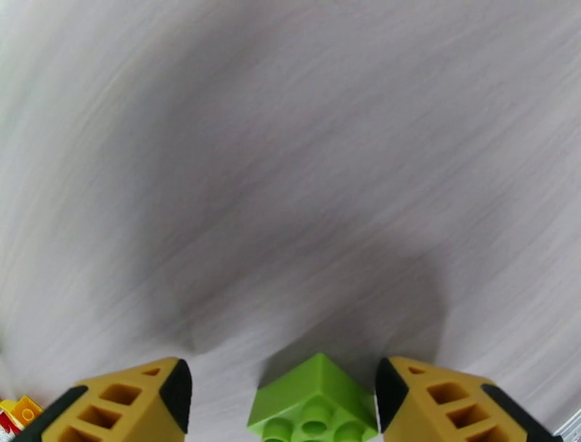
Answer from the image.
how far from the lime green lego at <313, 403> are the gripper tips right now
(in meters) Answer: Around 0.018 meters
